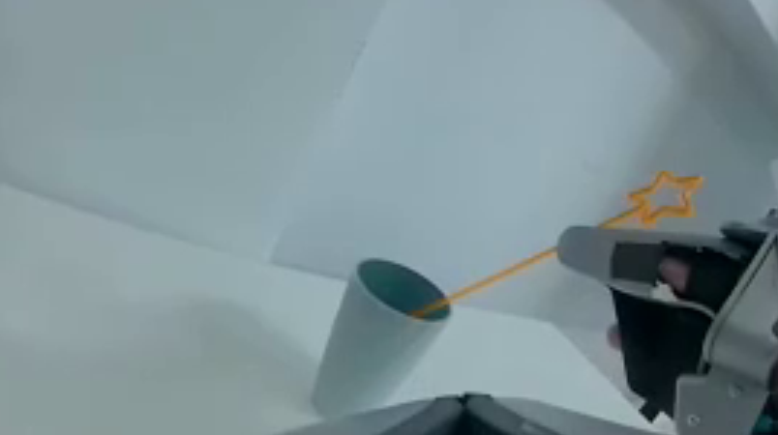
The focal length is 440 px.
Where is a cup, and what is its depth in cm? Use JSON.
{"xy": [381, 337], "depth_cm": 28.4}
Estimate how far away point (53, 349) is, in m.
0.220
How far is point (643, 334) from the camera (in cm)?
22.4
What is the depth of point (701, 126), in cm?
100.8
